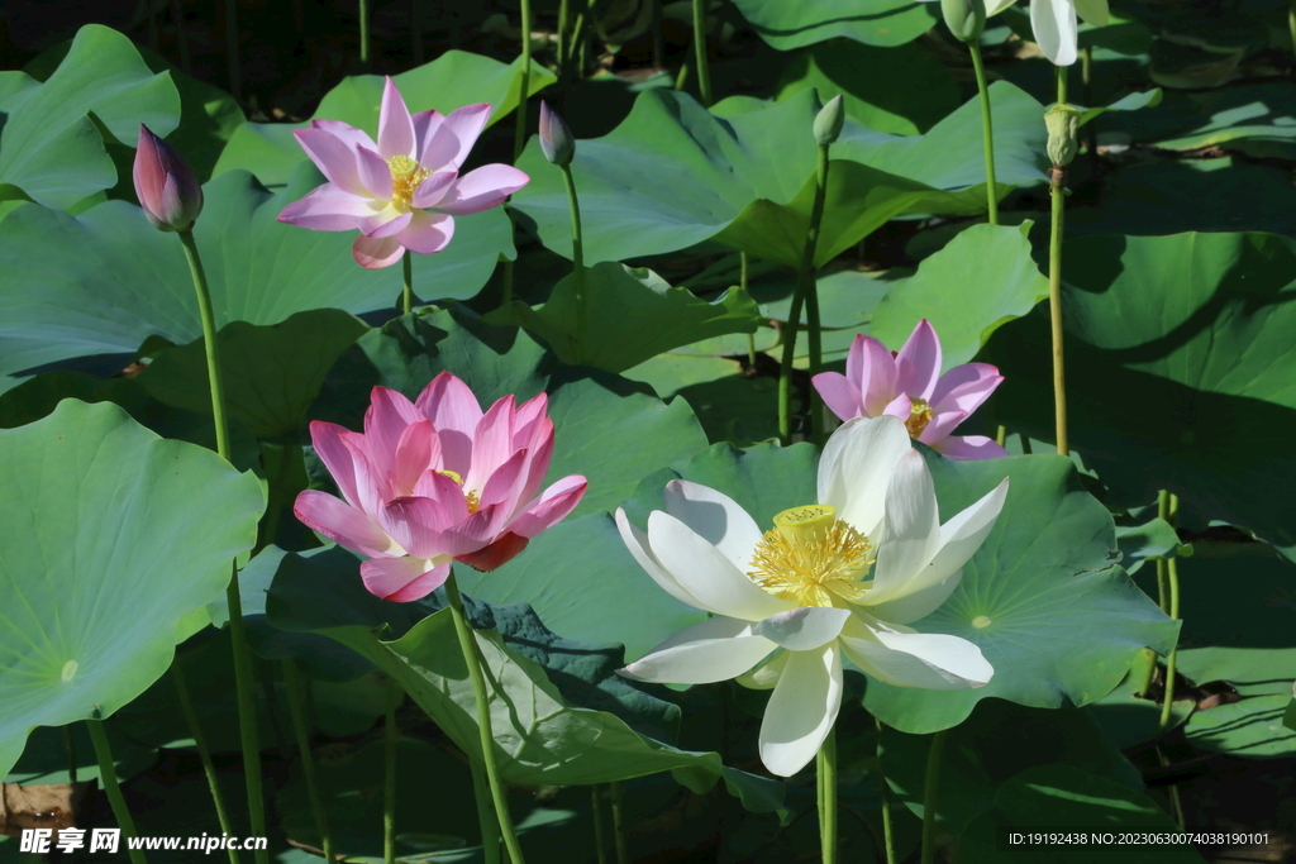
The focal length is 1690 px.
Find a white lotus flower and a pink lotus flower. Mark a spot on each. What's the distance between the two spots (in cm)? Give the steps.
White lotus flower: pixel (815, 587), depth ~ 90.3 cm
Pink lotus flower: pixel (436, 486), depth ~ 86.4 cm
Difference across the image ~ 20.5 cm
Depth difference = 90.3 - 86.4 = 3.9 cm
Straight-line distance = sqrt(difference across the image**2 + depth difference**2) = sqrt(20.5**2 + 3.9**2) = 20.9 cm
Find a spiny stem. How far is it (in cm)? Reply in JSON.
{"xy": [813, 310], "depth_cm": 154.8}
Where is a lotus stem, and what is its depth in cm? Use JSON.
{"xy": [1057, 283], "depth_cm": 120.0}
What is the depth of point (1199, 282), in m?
1.375
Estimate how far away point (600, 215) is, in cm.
156.6
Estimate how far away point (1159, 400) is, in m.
1.378
